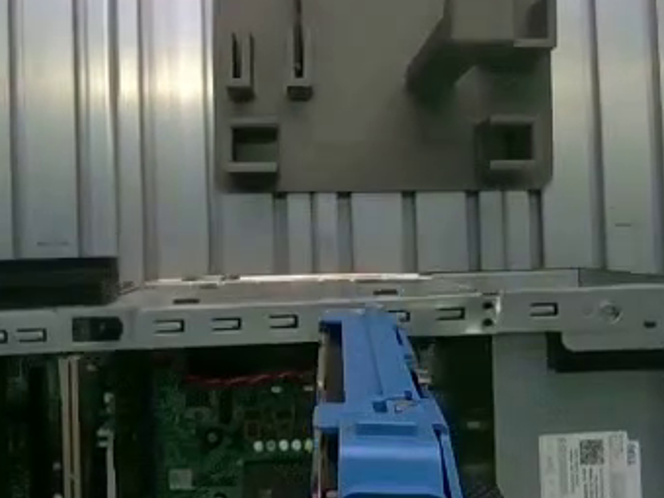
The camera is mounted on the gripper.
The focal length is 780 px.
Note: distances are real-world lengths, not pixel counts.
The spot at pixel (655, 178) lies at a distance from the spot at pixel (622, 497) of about 23.5cm.
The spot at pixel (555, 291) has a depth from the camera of 31.2cm.
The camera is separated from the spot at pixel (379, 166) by 47.6cm.
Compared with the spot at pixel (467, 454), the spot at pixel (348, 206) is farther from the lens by 9.7cm.
